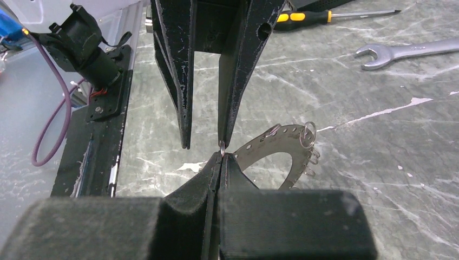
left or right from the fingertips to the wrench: right
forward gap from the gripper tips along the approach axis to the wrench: 199 mm
